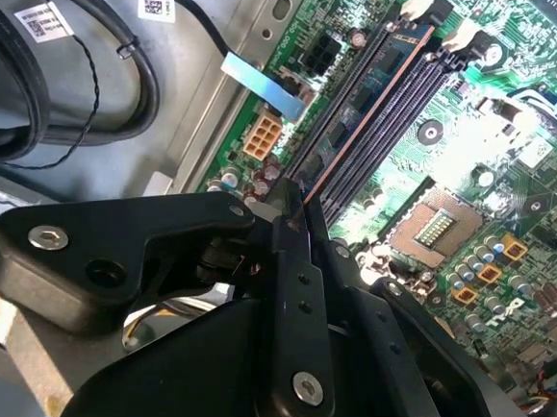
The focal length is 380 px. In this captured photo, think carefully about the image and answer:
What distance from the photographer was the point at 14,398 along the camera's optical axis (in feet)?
0.507

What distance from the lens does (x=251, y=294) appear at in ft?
0.341

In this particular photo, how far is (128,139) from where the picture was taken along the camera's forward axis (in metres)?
0.188

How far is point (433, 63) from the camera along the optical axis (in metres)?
0.155

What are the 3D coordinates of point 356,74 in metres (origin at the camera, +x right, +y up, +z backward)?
(0.032, 0.056, -0.159)

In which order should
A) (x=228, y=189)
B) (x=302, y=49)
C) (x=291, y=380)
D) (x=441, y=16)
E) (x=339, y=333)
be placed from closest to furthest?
(x=291, y=380) < (x=339, y=333) < (x=441, y=16) < (x=302, y=49) < (x=228, y=189)

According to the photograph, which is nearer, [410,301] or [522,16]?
[410,301]

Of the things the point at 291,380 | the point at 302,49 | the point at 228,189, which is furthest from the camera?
the point at 228,189

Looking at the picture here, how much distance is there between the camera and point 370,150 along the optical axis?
0.174 meters

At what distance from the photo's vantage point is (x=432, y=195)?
0.621 ft

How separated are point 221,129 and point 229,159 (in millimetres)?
16

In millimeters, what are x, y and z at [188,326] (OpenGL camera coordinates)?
(-18, -23, -75)

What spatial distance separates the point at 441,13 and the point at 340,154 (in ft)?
0.207

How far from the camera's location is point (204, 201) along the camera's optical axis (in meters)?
0.106

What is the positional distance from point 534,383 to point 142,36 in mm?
289

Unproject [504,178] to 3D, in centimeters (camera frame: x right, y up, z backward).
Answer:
(11.3, 1.5, -18.8)

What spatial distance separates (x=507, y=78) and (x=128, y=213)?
166mm

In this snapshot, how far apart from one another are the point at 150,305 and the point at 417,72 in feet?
0.445

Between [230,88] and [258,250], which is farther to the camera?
[230,88]

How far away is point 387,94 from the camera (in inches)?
6.33

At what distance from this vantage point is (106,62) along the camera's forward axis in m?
0.171

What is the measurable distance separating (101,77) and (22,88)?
0.039m

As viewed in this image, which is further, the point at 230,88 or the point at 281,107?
the point at 230,88
